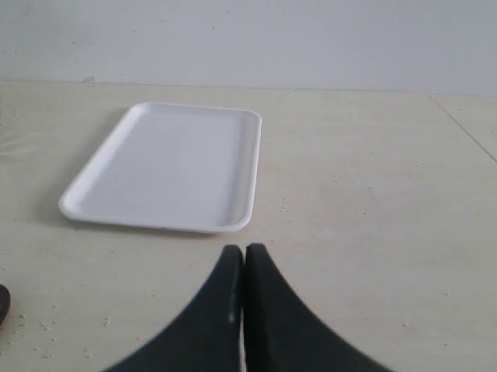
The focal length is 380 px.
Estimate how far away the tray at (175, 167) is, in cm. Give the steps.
Actual size ≈ 19.8 cm
Edges: (90, 159), (255, 173)
Size in pixels = sqrt((255 - 90)^2 + (173 - 159)^2) = 166 px
Distance = focal length * actual size / size in pixels = 380 * 19.8 / 166 = 45.3 cm
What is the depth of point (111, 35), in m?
0.615
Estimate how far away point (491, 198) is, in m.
0.452
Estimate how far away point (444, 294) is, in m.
0.332
